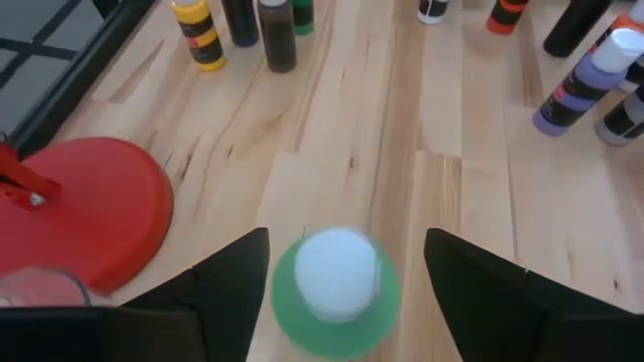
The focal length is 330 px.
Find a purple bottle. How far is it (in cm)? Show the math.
Position in the image: (598, 73)
Endpoints: (575, 66), (604, 95)
Apparent span = sqrt((604 - 575)^2 + (95 - 66)^2) = 41 px
True span ≈ 3.3 cm
Distance from the camera = focal length * true span / apparent span = 330 * 3.3 / 41 = 26.6 cm
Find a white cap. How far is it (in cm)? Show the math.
Position in the image: (336, 257)
Endpoints: (337, 228), (337, 322)
Apparent span = 322 - 228 = 94 px
True span ≈ 2.9 cm
Distance from the camera = focal length * true span / apparent span = 330 * 2.9 / 94 = 10.2 cm
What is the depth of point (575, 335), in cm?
5.2
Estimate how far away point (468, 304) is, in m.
0.08
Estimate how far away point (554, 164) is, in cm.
30.8
